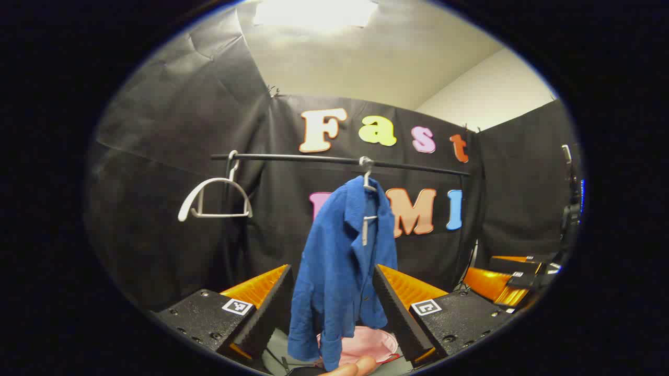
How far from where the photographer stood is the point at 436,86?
58.75 inches

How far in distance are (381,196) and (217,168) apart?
534 mm

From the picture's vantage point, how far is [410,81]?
4.978ft

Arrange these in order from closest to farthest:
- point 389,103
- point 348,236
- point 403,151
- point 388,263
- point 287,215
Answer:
point 348,236 < point 388,263 < point 287,215 < point 403,151 < point 389,103

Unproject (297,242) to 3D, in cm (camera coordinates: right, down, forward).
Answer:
(-18.0, 28.4, 75.9)

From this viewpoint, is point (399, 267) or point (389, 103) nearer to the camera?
point (399, 267)

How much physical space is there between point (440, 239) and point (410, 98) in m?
2.170

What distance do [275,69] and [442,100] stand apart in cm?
213.2

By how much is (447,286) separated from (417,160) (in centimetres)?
104.5

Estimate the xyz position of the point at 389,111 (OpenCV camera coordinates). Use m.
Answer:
(0.371, -0.601, 0.961)

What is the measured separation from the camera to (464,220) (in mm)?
901

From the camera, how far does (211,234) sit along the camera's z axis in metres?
0.423

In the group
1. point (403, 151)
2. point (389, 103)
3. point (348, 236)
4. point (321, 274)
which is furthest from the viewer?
point (389, 103)

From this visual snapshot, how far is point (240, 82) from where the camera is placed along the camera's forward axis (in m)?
0.476

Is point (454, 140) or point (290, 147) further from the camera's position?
point (454, 140)

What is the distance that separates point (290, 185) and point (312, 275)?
2.026 ft

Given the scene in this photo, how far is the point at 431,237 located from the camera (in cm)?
85.0

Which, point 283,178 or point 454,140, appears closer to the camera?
point 283,178

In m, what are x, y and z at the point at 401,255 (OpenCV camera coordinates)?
(0.370, 0.411, 0.808)

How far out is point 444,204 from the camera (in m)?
0.884

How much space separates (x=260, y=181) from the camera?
2.481 ft

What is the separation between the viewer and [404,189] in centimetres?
84.8

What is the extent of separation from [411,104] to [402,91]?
1.175ft
